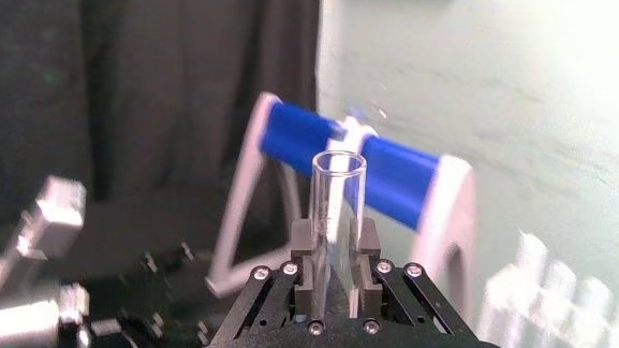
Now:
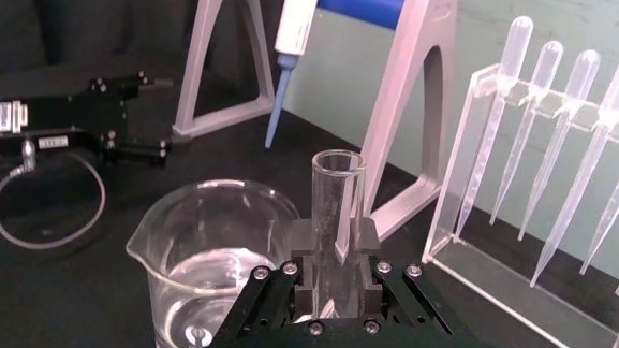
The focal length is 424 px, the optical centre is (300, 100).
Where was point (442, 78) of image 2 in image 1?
[462, 268]
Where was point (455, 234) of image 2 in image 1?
out of view
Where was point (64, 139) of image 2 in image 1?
[116, 323]
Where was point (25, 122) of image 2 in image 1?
[86, 311]
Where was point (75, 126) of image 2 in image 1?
[125, 308]
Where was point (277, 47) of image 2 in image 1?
hidden
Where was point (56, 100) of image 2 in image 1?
[112, 281]
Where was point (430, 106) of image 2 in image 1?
[453, 289]
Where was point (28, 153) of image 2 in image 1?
[85, 339]
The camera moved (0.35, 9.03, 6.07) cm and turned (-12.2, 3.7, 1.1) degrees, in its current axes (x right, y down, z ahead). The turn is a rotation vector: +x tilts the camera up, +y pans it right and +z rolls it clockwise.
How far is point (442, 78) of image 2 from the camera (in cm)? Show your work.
Same point in image 1: (462, 268)
Lens distortion: small
Corrected for the turn = (462, 268) rotated by (12.2, -3.7, -1.1) degrees = (425, 165)
Shift in y = 165 - 78 = 87 px
Pixels from centre = 165 - 100 = 65 px
Depth = (focal length × move down - pixels from centre × move ahead) / shift = (424 × 9.03 - 65 × 6.07) / 87 = (3828.72 - 394.55) / 87 = 3434.17 / 87 = 39.5 cm
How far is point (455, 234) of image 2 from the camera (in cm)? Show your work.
Same point in image 1: out of view, so can't triangulate
Depth ≈ 40.1 cm
